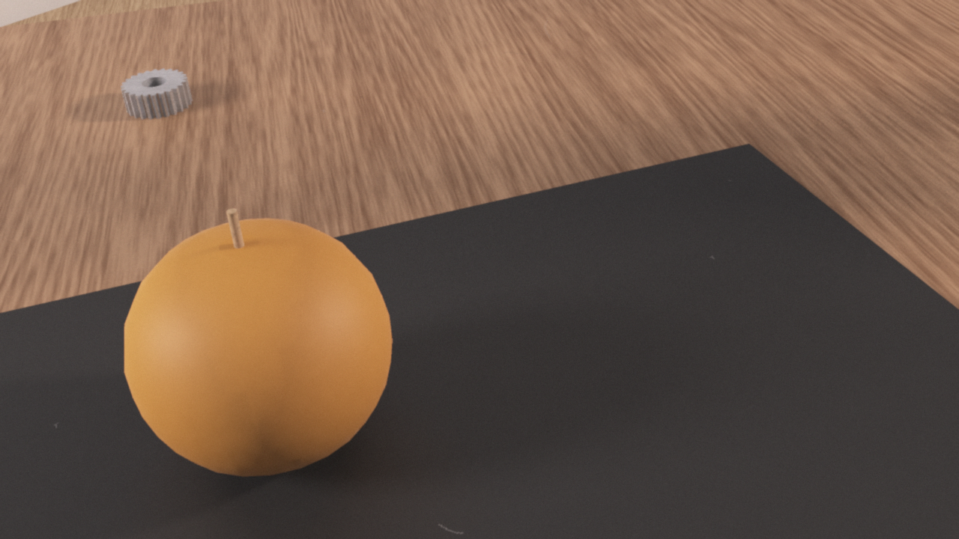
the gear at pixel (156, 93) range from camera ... 45.5 centimetres
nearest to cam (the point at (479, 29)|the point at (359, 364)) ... The point at (359, 364)
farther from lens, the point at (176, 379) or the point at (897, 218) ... The point at (897, 218)
